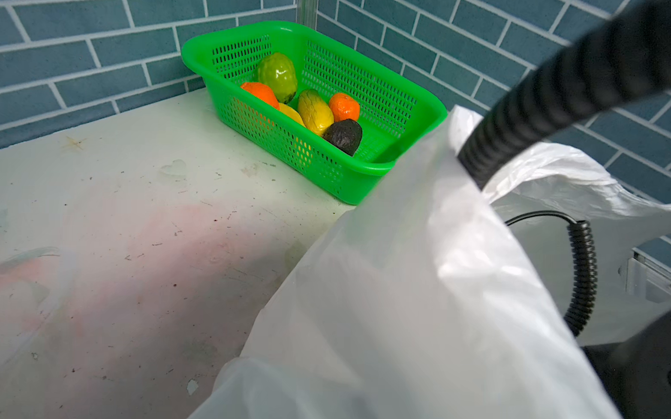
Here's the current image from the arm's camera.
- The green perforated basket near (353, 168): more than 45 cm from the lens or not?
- no
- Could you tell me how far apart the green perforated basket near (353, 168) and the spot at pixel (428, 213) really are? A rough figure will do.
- 30 cm
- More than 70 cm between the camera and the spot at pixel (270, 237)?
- no
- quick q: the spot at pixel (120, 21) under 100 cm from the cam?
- yes
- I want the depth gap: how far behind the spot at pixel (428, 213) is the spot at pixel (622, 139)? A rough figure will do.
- 37 cm
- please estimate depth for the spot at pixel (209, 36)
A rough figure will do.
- 49 cm
